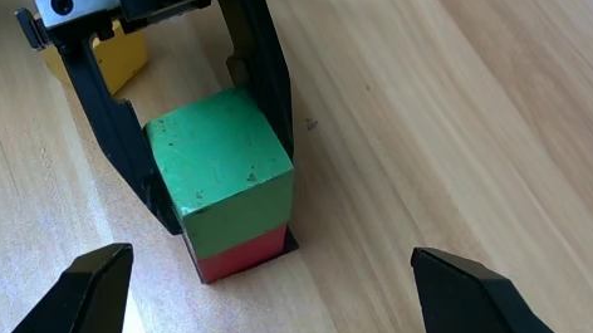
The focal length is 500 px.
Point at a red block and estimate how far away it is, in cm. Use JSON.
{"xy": [245, 256], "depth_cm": 22.6}
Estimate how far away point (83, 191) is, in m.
0.260
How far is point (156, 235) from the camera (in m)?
0.250
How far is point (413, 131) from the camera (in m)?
0.263
